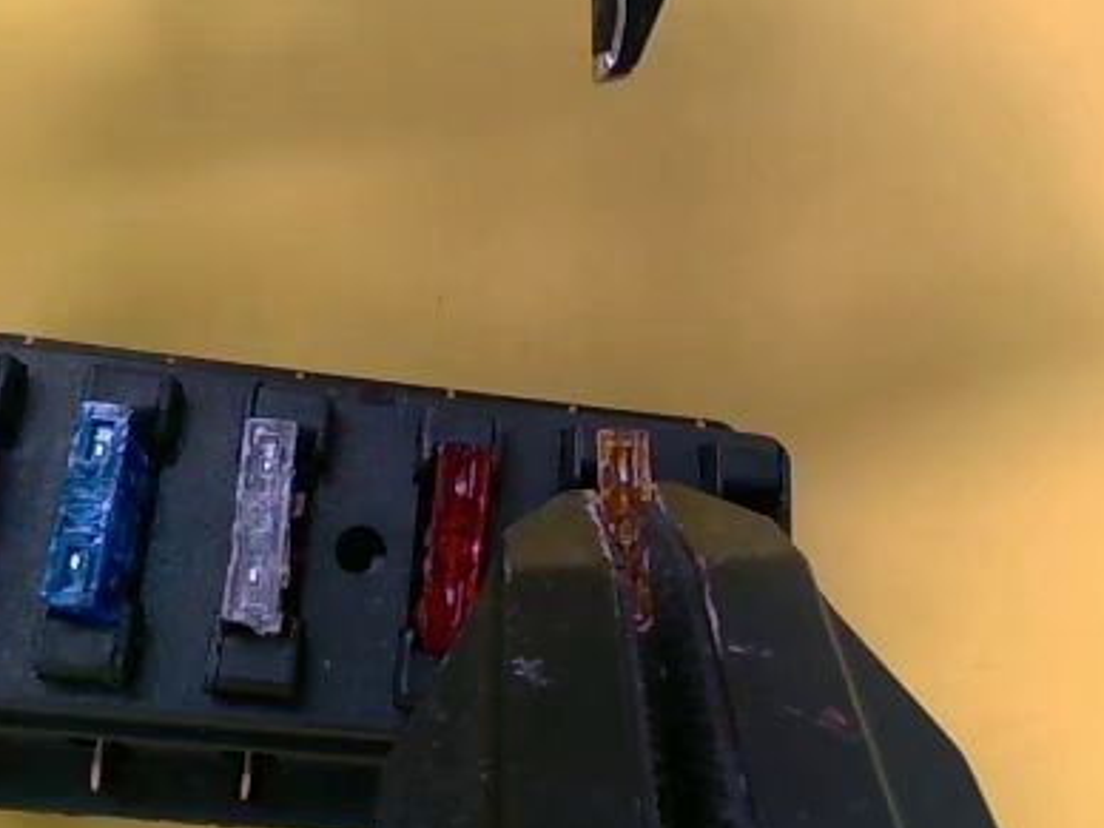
1. From the camera's angle, does the blue fuse @ [89, 573] head right if it's pushed at the red fuse @ [462, 462]?
yes
2. Trimming a strip off just one side edge, which side, left or right, would you crop to cut out the red fuse @ [462, 462] but keep the blue fuse @ [89, 573]?
right
